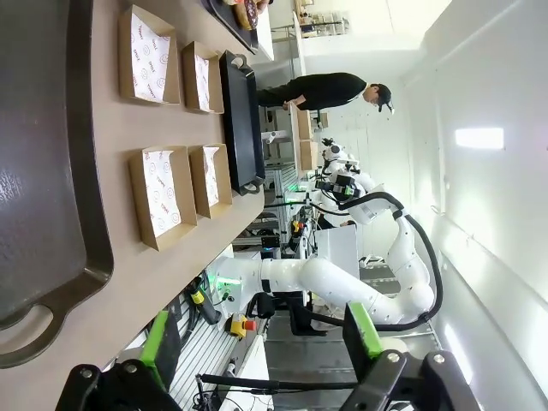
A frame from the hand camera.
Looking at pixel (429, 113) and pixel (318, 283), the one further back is pixel (429, 113).
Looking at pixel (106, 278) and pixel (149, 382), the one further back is pixel (106, 278).
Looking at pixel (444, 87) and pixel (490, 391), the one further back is pixel (444, 87).
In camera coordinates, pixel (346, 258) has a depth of 10 ft.
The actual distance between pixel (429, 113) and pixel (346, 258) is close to 8 ft.
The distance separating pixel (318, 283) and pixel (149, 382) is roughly 3 ft.
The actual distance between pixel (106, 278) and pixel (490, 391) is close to 12 ft.
